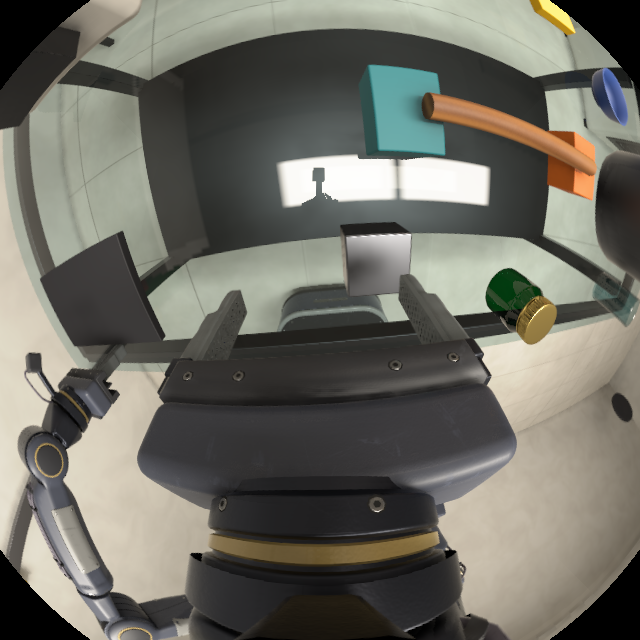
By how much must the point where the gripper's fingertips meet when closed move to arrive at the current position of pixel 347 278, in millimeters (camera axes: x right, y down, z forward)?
(24, -19, 48)

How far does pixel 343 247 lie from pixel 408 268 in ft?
0.21

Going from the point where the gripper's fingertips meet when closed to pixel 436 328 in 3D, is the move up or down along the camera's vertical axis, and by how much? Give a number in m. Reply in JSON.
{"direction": "down", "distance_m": 0.022}

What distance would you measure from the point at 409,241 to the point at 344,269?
0.231 ft

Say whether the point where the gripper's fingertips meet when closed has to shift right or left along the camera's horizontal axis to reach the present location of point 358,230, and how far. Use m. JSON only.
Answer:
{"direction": "right", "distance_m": 0.034}

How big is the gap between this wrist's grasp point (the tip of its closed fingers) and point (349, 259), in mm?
56

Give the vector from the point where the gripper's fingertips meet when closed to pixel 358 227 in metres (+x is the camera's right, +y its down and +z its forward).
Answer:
(0.036, -0.069, 0.047)

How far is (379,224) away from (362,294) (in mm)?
73

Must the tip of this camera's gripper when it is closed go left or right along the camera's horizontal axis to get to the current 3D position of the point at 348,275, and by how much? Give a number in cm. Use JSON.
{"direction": "right", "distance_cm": 2.5}

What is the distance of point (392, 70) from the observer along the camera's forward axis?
0.341ft

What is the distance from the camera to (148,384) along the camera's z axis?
4.978 feet

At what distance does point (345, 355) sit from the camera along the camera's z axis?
0.08 m

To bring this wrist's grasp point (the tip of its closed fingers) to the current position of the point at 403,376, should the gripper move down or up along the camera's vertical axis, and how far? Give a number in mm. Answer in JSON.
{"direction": "down", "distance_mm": 35}

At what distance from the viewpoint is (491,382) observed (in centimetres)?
160.9

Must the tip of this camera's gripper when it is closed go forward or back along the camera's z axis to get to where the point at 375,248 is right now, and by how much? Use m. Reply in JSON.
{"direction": "forward", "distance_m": 0.031}

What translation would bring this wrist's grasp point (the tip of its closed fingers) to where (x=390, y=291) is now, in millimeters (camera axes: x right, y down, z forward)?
(66, -9, 54)

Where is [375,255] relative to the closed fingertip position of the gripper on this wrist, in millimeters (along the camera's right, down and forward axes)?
(48, -38, 34)

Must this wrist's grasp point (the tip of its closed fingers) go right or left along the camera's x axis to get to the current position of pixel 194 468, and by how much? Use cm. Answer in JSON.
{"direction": "left", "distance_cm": 3.2}

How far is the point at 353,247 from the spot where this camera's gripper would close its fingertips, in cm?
6.0

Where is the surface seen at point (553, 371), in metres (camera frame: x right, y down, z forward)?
(2.522, 0.556, 1.631)
